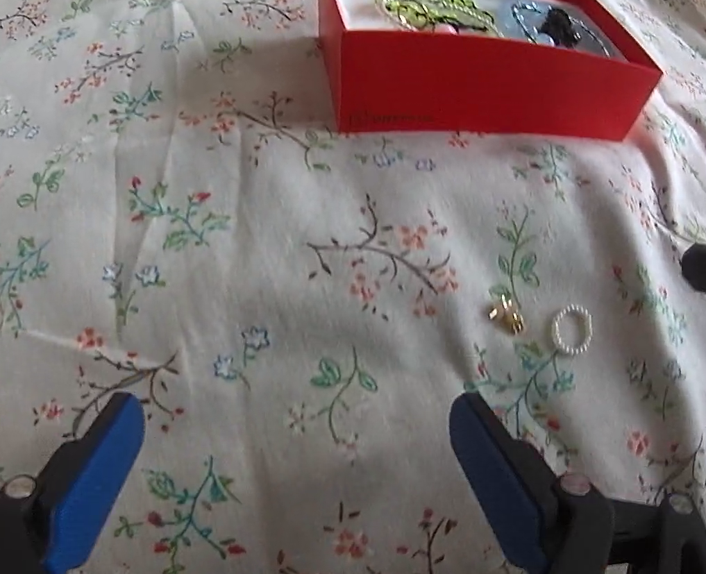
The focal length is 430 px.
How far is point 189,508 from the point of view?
0.380ft

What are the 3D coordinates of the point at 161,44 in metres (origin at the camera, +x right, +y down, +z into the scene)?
(-0.111, -0.148, 0.209)

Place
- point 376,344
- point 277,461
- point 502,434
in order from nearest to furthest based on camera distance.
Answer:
1. point 502,434
2. point 277,461
3. point 376,344

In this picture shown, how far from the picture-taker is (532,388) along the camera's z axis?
14.5cm

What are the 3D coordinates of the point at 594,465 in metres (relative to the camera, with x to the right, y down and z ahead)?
(0.092, 0.065, 0.130)

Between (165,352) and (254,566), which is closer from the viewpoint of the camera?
(254,566)

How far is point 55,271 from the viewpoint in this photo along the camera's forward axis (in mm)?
145

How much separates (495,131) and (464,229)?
0.224 ft

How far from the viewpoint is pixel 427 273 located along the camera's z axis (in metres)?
0.160

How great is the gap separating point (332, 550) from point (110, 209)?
158mm

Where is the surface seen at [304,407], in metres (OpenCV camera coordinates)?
(-0.015, 0.040, 0.136)

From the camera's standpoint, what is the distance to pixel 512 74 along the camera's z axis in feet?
0.548

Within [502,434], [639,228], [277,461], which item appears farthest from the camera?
[639,228]

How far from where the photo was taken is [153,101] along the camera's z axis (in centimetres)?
19.1

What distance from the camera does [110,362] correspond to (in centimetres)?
13.0

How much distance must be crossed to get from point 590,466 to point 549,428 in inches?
0.92

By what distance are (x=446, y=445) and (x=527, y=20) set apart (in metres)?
0.218

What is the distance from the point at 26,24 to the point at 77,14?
0.178ft

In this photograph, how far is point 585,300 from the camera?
162mm

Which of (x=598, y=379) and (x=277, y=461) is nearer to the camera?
(x=277, y=461)

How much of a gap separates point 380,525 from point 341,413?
1.56 inches

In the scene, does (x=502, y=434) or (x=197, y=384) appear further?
(x=197, y=384)

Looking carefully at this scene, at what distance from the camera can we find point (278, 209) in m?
0.165
